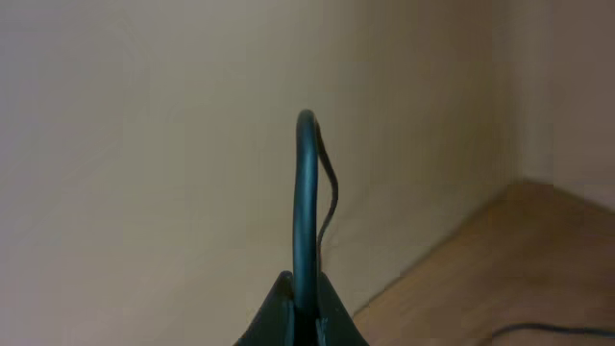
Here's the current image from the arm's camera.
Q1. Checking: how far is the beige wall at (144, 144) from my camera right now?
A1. It's roughly 10.9 inches from the lens.

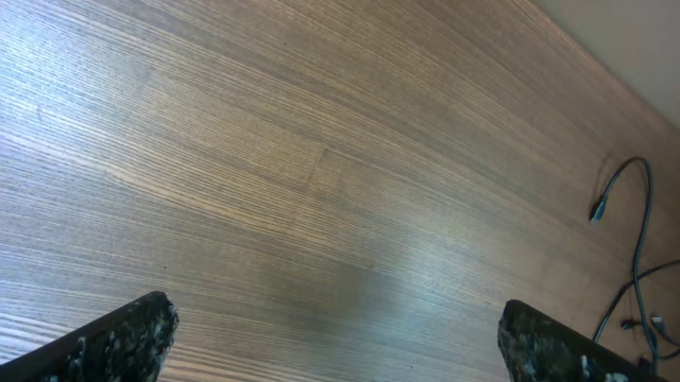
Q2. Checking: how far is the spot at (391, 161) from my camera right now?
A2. It's roughly 14.9 inches from the lens.

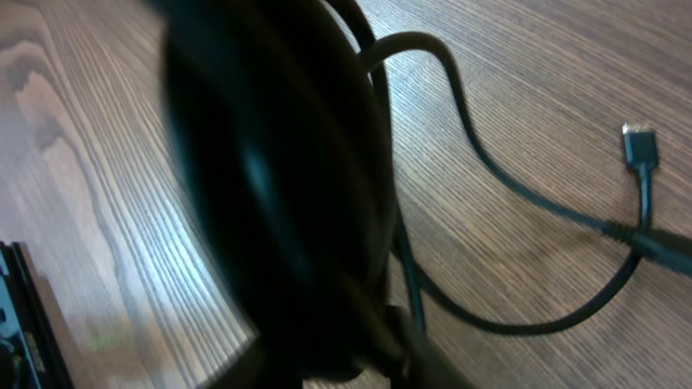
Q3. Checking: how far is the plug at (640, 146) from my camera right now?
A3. It's roughly 7.9 inches from the lens.

